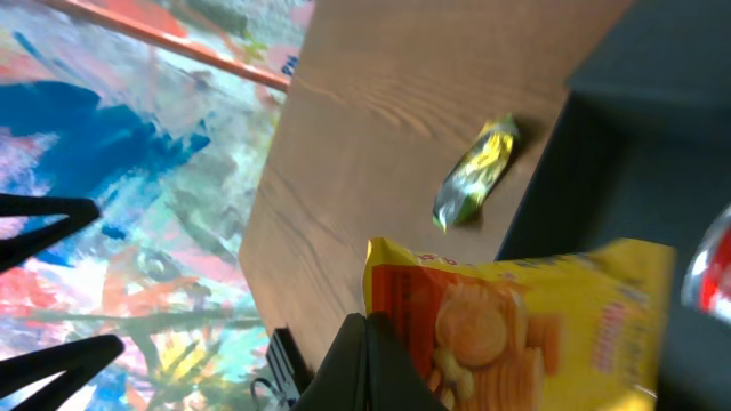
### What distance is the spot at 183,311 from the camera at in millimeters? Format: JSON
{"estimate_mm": 1229}

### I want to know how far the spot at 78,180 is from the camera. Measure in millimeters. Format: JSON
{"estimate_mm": 927}

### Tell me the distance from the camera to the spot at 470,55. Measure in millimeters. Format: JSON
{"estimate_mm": 389}

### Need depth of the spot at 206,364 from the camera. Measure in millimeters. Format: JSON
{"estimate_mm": 1356}

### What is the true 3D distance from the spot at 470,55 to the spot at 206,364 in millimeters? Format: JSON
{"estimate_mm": 1403}

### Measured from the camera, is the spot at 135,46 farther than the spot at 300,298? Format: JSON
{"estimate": true}

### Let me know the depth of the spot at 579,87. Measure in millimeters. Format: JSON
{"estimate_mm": 205}

